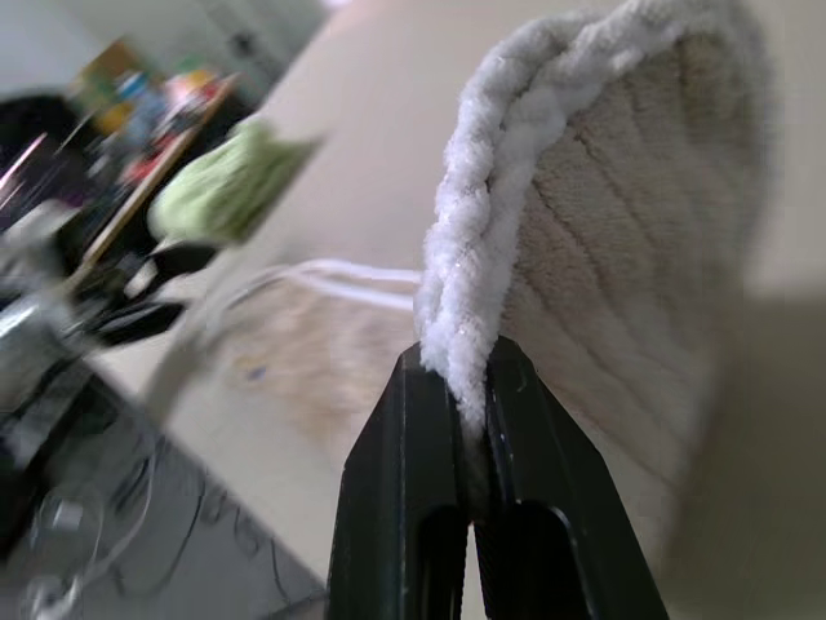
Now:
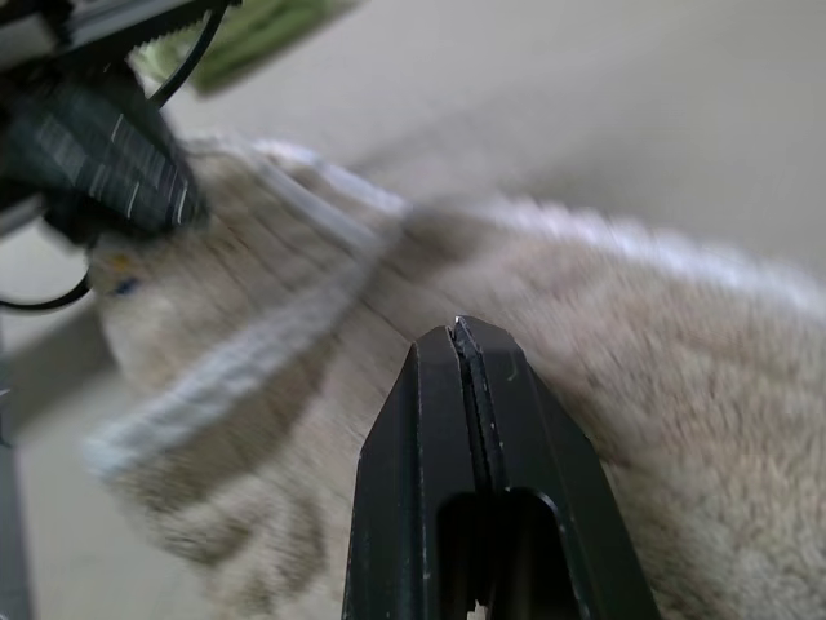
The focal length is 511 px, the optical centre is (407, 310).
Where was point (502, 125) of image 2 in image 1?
hidden
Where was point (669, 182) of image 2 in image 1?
hidden
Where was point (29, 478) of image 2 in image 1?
[267, 491]
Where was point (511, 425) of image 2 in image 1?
on the gripper
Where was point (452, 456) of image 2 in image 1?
on the gripper
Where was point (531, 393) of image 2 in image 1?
on the gripper
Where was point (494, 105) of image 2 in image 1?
hidden
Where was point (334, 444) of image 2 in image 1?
hidden
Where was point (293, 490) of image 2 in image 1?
hidden
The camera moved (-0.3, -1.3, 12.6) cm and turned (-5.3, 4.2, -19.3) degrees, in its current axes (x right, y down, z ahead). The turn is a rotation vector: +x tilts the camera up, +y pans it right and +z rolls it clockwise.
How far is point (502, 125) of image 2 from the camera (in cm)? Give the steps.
Match in image 1: hidden, so can't triangulate
Depth by eye ~ 20.6 cm
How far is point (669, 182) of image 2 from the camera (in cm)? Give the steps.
Match in image 1: hidden, so can't triangulate
Depth by eye ~ 14.8 cm
